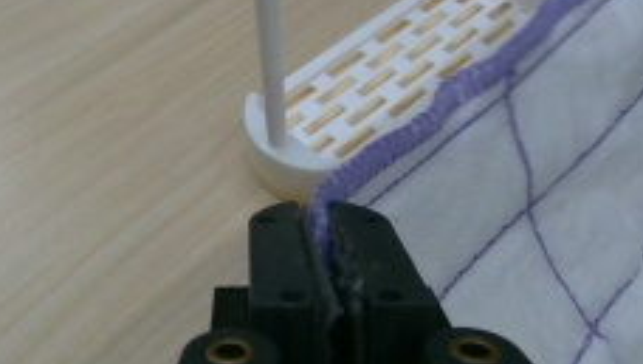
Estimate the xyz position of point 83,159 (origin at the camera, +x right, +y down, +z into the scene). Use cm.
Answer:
(-10.8, -1.0, 26.9)

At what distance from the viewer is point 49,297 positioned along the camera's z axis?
8.85 inches

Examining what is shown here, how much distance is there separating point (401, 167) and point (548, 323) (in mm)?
78

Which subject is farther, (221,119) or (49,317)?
(221,119)

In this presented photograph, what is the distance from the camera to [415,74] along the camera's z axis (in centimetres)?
27.8

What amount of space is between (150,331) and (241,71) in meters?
0.139

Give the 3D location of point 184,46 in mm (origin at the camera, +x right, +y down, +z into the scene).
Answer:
(-71, -70, 315)

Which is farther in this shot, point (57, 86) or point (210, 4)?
point (210, 4)

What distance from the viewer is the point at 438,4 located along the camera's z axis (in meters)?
0.308

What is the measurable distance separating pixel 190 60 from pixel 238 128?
0.183 ft

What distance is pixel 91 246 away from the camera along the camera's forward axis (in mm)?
239

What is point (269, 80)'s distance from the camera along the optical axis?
209mm

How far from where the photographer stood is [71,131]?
0.280 metres

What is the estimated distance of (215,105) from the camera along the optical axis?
0.288 m

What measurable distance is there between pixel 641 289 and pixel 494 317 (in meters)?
0.061

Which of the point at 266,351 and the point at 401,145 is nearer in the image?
the point at 266,351

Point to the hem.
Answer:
(458,83)

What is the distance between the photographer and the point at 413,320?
3.07 inches
